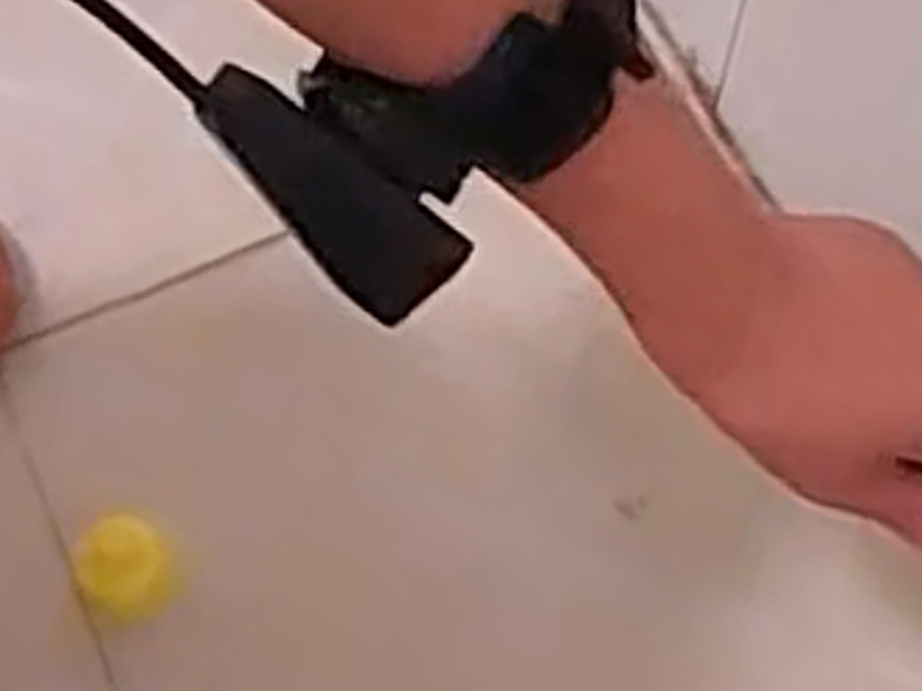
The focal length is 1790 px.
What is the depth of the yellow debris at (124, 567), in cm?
59.3
